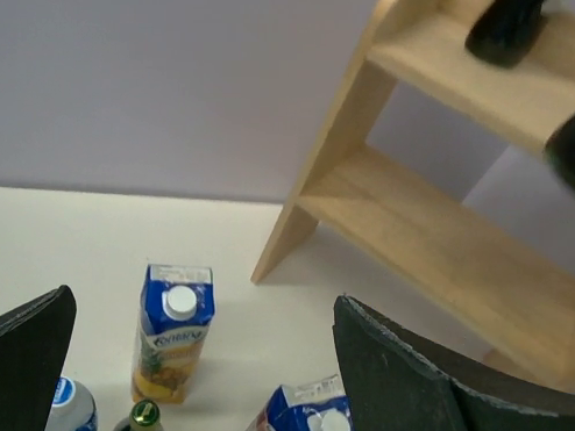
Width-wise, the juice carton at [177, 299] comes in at 7.0 cm.
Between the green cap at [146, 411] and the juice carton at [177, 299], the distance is 10.8 cm.
